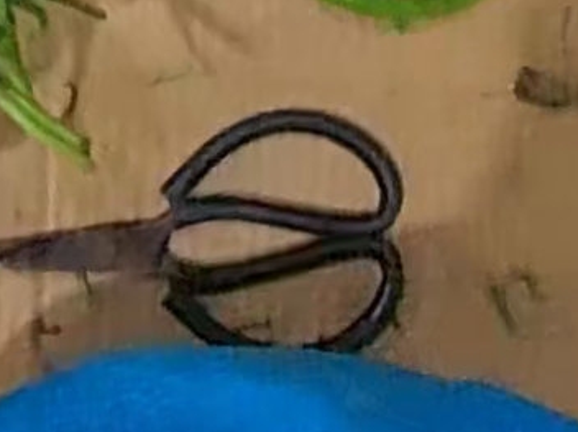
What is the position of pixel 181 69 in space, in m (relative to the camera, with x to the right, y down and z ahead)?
(-0.042, -0.058, 0.482)

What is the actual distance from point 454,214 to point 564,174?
50mm

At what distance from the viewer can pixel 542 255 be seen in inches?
20.49

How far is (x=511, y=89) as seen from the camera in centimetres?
51.1

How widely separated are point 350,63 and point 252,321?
0.363 feet

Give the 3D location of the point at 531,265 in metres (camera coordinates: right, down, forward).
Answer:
(0.100, 0.020, 0.519)

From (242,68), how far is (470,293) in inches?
5.22

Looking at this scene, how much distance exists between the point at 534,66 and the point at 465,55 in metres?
0.03

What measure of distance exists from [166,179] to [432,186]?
11.0 centimetres

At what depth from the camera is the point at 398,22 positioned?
49.5 cm

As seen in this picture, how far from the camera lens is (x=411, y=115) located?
501mm

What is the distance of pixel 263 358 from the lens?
0.38 m

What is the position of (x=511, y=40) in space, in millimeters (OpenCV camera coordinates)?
(91, -72, 508)

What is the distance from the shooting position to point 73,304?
48.0 centimetres

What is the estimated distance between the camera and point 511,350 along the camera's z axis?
1.694 feet

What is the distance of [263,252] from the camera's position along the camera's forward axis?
0.49m

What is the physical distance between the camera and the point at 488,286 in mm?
515
